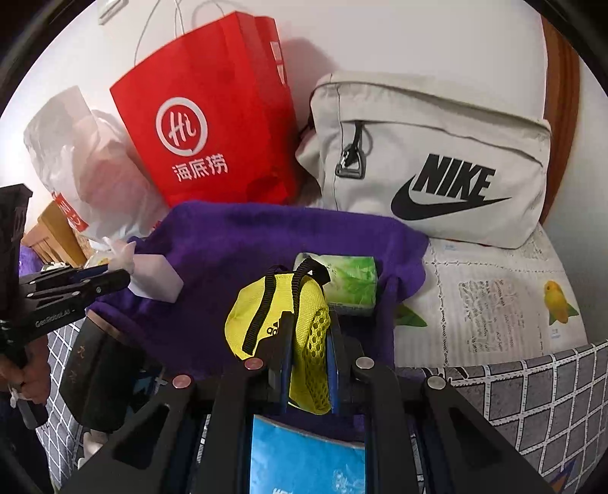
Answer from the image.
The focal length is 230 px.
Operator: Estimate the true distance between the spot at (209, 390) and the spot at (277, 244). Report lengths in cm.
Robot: Around 21.7 cm.
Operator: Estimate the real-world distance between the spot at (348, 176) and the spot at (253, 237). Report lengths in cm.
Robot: That's roughly 13.9 cm.
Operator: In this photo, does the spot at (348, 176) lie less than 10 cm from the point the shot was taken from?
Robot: no
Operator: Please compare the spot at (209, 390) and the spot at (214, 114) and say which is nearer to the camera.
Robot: The spot at (209, 390), I think.
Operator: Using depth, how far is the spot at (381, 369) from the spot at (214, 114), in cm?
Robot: Straight line: 28.2 cm.
